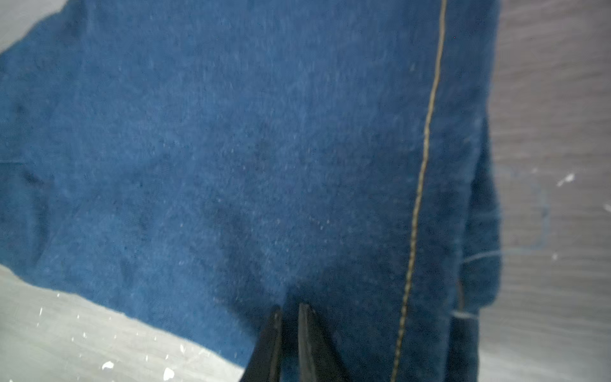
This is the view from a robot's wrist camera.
Prompt: Which is further into the scene, pixel column 529, row 325 or pixel column 103, row 275? Use a full sentence.
Response: Comparing how far pixel column 529, row 325 and pixel column 103, row 275 are from the camera, the farther is pixel column 103, row 275.

Prompt: Less than 23 cm from the camera: is that where pixel column 78, row 109 is? (yes/no)
Response: yes

Prompt: From this vantage point, how far off is pixel column 75, row 324? Use a full sentence.
Response: Pixel column 75, row 324 has a depth from the camera of 19.2 cm.

Prompt: Camera distance of pixel column 107, row 225? Use a full sentence.
Response: Pixel column 107, row 225 lies at roughly 12.8 cm from the camera.

